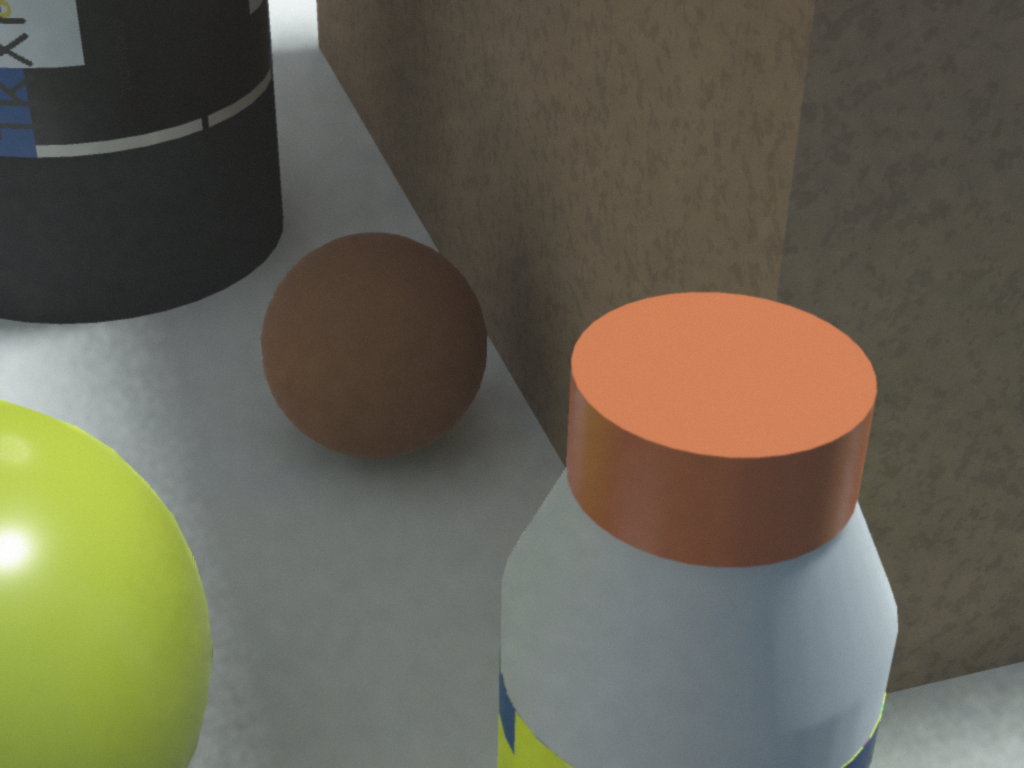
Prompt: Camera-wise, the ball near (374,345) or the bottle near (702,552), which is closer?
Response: I'd say the bottle.

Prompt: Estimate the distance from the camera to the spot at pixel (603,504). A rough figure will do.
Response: It's 0.15 m away.

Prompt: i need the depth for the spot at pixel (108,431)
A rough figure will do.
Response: 0.31 m, roughly.

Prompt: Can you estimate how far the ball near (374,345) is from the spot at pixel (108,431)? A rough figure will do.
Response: Approximately 0.07 m.

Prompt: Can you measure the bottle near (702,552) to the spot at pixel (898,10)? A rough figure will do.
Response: Approximately 0.07 m.

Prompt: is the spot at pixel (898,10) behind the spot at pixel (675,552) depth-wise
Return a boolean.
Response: true

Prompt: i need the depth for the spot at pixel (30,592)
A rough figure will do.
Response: Close to 0.18 m.

